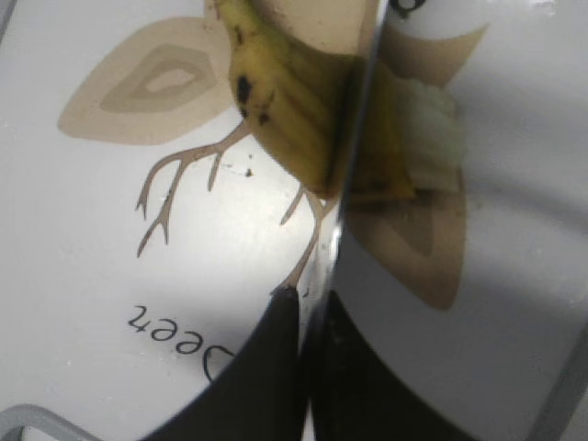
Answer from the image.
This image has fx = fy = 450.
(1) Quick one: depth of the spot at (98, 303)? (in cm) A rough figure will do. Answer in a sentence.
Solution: Along the camera's viewing axis, the spot at (98, 303) is 14 cm out.
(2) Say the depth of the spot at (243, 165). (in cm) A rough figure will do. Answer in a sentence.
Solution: Measured from the camera, the spot at (243, 165) is 13 cm away.
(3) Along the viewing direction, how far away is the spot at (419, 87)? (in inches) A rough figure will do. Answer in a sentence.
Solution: From the lens, the spot at (419, 87) is about 5 in away.
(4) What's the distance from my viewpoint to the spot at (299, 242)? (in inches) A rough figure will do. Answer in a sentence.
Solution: The camera sees the spot at (299, 242) at a depth of 5 in.
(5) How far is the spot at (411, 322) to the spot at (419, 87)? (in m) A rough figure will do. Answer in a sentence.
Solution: The spot at (411, 322) and the spot at (419, 87) are 0.07 m apart.
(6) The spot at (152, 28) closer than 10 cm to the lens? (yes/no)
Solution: No.
